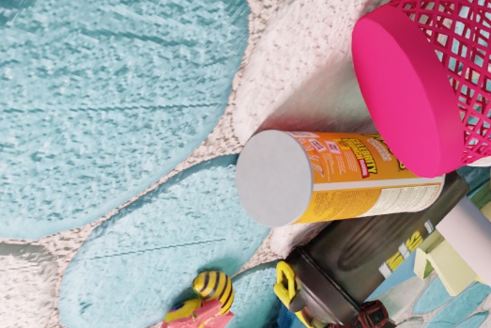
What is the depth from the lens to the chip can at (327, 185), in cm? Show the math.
Edge pixels: (239, 199), (443, 177)
Physical span parallel to the image plane ≈ 17.8 cm
Span in pixels = √((443 - 239)² + (199 - 177)²) = 205 px
Focal length ≈ 860 px
Depth = focal length × physical span / span in pixels = 860 × 17.8 / 205 = 74.7 cm
